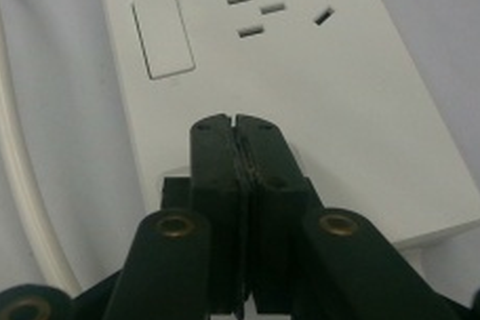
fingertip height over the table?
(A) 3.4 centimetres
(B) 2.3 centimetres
A

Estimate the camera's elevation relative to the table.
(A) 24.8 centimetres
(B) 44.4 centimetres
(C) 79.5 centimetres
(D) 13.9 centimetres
D

